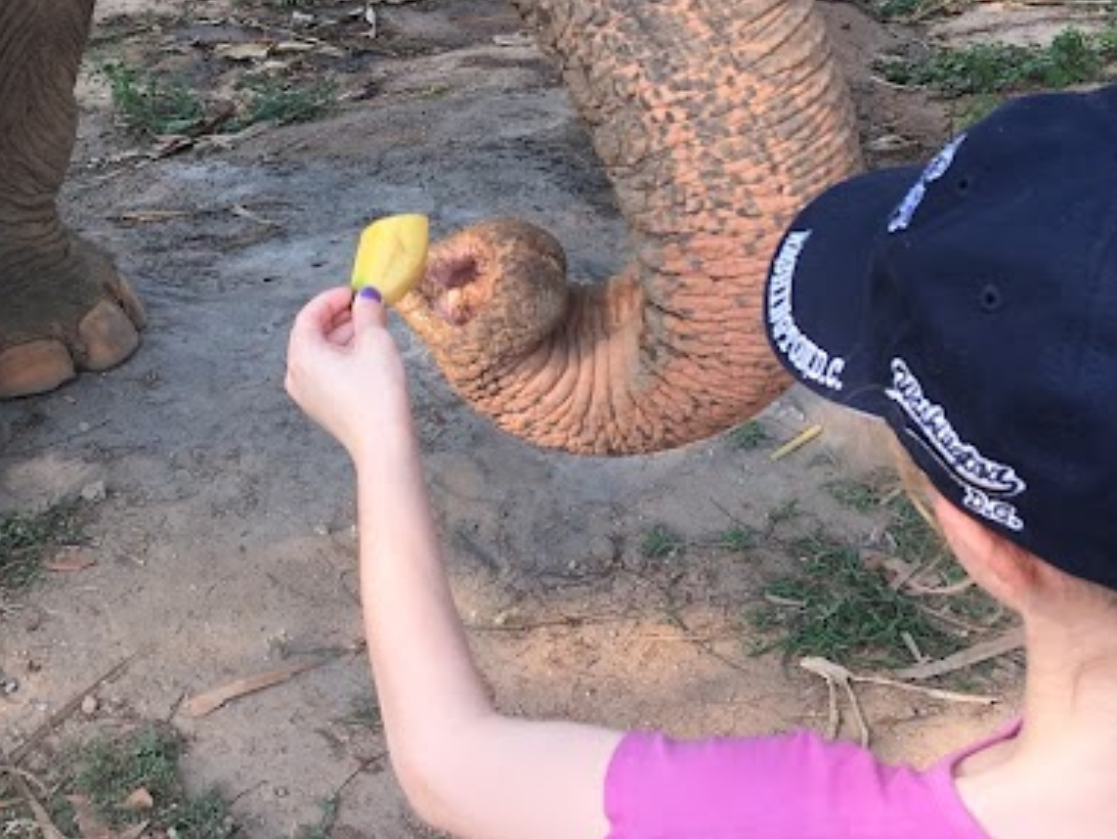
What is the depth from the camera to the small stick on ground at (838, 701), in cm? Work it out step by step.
Edges: (821, 657), (858, 745)
Actual size parallel to the image plane ≈ 12.4 cm
Apparent size = sqrt((858 - 821)^2 + (745 - 657)^2) = 95 px
Focal length ≈ 2190 px
Distance from the camera = focal length * actual size / apparent size = 2190 * 12.4 / 95 = 285.9 cm
